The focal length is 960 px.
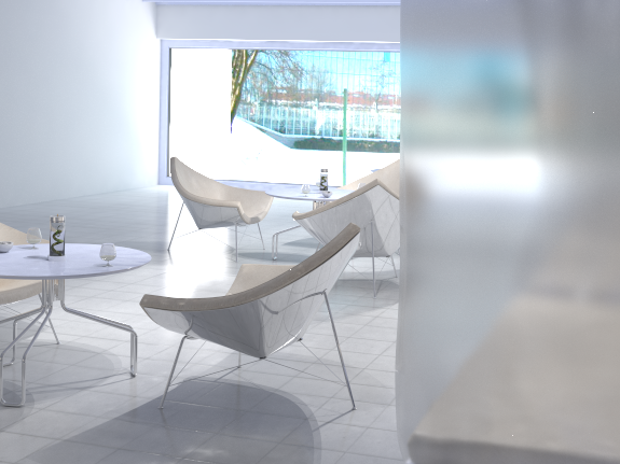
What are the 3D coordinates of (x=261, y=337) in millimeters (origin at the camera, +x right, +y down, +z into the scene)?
(-186, 409, 3784)

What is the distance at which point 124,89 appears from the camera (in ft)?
40.5

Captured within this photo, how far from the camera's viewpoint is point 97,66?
1172 centimetres

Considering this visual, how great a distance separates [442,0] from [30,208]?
346 inches

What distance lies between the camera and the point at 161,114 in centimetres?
1322

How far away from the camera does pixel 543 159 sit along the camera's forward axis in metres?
2.16

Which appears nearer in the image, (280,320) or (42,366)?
(280,320)

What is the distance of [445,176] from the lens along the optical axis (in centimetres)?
224

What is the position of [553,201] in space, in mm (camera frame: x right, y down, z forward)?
(555, -68, 2149)

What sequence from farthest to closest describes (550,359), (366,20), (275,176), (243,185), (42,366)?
(275,176) > (243,185) > (366,20) > (42,366) > (550,359)

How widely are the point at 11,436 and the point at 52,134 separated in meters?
7.87

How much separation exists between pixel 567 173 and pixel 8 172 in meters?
9.05

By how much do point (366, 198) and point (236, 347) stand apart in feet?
7.90

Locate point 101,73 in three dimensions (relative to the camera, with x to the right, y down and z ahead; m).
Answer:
(-2.55, -1.95, 11.82)

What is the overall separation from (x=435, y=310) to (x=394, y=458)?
1256 mm

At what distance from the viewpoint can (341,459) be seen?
339 centimetres

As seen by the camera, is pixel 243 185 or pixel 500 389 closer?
pixel 500 389

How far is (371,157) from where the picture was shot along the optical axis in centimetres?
1395

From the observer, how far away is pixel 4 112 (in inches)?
402

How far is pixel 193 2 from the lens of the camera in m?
12.7

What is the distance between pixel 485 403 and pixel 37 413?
216cm

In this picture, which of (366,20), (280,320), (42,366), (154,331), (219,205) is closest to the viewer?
(280,320)

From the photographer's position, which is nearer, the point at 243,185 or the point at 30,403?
the point at 30,403
